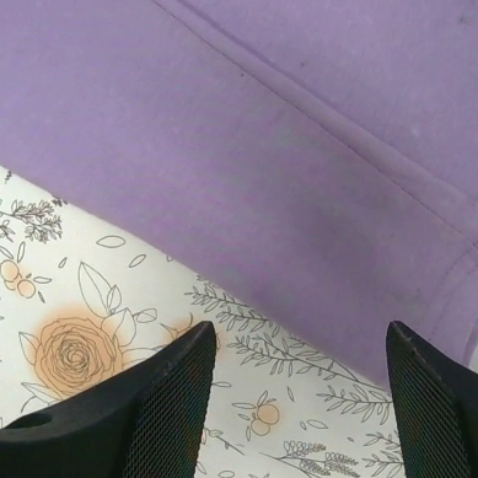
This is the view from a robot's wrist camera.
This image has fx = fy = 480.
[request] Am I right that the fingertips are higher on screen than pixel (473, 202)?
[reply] No.
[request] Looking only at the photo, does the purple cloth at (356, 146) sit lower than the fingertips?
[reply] No.
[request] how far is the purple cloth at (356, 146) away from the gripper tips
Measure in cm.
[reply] 7.9 cm.
